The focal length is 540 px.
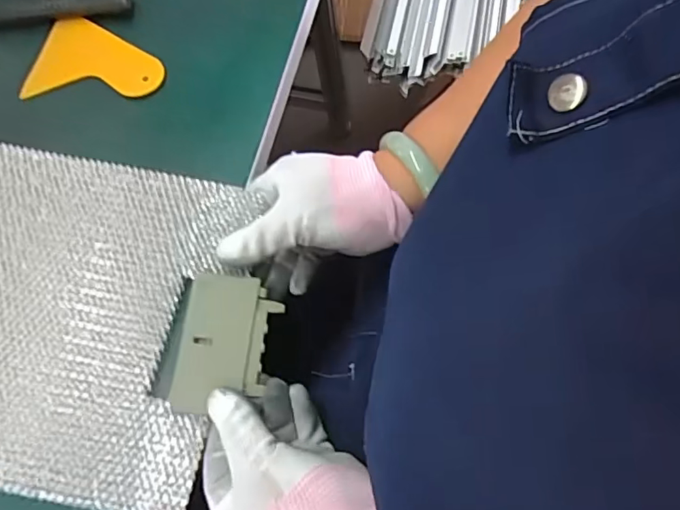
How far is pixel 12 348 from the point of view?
1.164ft

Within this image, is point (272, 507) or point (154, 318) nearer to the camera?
point (272, 507)

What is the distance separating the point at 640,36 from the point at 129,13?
399mm

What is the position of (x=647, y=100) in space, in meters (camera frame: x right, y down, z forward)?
(0.100, -0.050, 0.166)

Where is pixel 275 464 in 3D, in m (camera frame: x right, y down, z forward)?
(-0.032, 0.108, 0.282)

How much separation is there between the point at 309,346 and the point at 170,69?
236 mm

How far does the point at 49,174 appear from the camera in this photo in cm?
37.8

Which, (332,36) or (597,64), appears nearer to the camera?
(597,64)

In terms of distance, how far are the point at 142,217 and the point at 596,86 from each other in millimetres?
282

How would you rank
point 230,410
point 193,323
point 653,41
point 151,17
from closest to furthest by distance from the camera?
point 653,41, point 230,410, point 193,323, point 151,17

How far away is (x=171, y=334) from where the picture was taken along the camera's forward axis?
349mm

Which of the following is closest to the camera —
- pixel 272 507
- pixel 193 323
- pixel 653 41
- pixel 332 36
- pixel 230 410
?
pixel 653 41

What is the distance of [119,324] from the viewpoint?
35.1 cm

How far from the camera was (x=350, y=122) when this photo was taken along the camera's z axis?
1200mm

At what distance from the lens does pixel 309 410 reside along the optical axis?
0.336m

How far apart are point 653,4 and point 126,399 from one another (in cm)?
33.0

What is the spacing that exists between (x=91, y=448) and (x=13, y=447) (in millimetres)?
44

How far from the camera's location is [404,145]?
34.1 centimetres

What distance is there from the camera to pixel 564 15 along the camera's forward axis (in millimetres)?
213

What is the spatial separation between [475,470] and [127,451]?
23.3 centimetres

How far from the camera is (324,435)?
0.347 meters

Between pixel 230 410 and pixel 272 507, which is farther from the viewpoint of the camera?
pixel 230 410

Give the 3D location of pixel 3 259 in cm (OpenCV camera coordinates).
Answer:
(-21.1, 0.3, 37.1)
